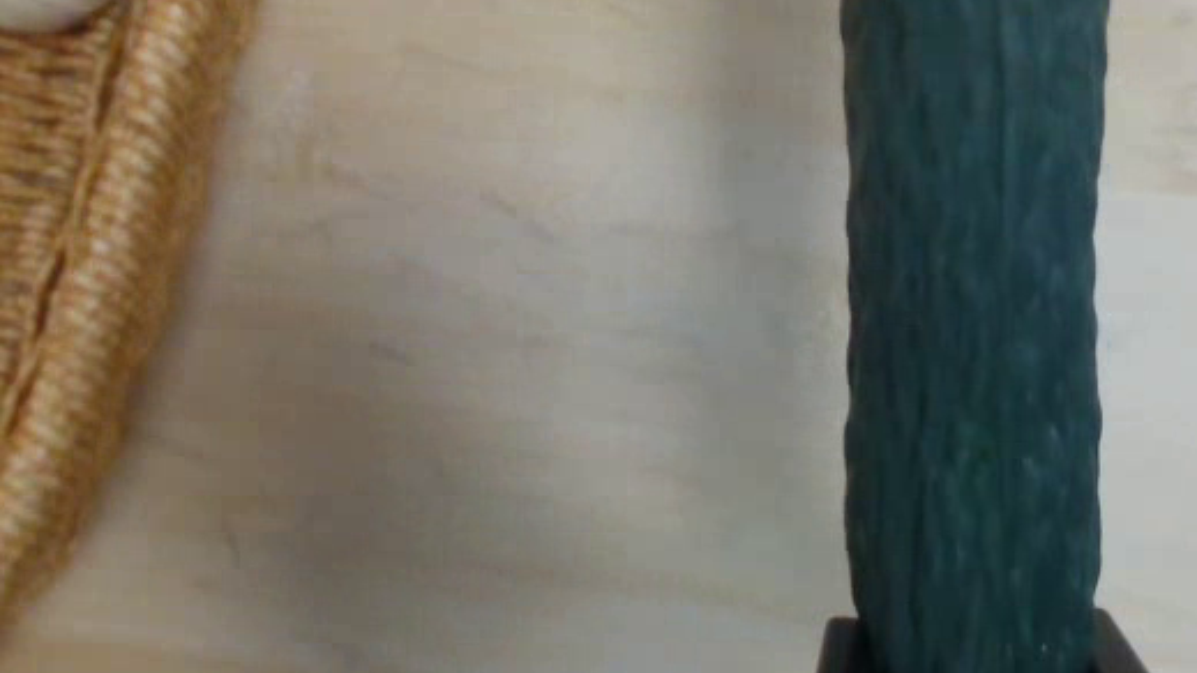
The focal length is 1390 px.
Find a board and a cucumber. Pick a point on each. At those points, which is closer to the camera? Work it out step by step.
Board: pixel (464, 443), depth ≈ 28.6 cm
Cucumber: pixel (969, 395), depth ≈ 16.9 cm
Compare the depths: 16.9 < 28.6
Closer: cucumber
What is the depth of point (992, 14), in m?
0.164
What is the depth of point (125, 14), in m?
0.273
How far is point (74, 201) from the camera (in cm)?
27.7
